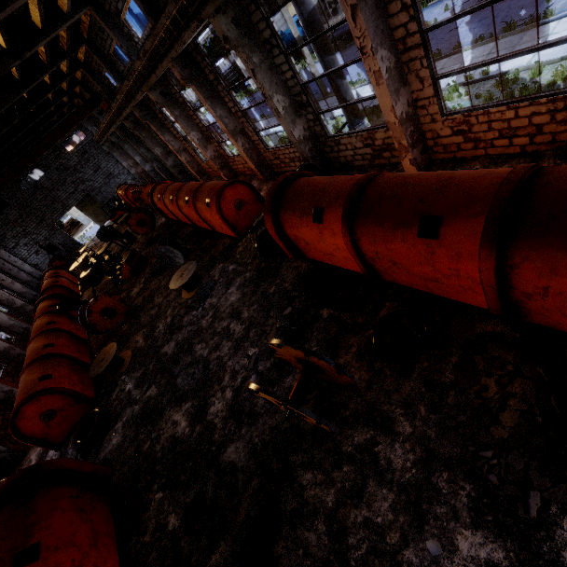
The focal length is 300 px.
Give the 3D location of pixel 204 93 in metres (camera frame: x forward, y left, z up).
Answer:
(13.34, 3.50, 8.45)

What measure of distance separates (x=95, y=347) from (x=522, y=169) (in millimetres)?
18357

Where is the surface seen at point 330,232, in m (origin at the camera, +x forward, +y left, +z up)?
(7.39, -1.18, 1.26)

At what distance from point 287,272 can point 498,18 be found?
51.3ft

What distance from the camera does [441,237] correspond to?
5.08 meters

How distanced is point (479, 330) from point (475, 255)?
5.45ft

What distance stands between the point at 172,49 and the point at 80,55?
13839 mm

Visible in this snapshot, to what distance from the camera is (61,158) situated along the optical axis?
116 ft

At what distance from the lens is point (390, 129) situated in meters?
8.32

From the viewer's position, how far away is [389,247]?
6.11 m

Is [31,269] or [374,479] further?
[31,269]

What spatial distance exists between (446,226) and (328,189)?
10.7 ft

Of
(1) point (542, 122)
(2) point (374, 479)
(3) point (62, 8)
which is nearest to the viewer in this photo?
(2) point (374, 479)

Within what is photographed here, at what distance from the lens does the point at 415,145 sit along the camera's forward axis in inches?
337

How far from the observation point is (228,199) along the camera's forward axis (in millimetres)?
12897

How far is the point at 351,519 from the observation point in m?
4.87

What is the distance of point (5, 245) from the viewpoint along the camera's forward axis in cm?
3468

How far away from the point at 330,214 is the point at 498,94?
8398 millimetres

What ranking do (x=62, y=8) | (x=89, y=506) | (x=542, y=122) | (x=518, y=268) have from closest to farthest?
1. (x=518, y=268)
2. (x=542, y=122)
3. (x=89, y=506)
4. (x=62, y=8)

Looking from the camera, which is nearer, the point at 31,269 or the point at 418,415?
the point at 418,415

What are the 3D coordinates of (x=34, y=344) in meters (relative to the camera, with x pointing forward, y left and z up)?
(14.51, 11.91, -2.92)

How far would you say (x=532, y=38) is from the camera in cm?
1097

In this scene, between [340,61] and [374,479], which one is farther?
[340,61]
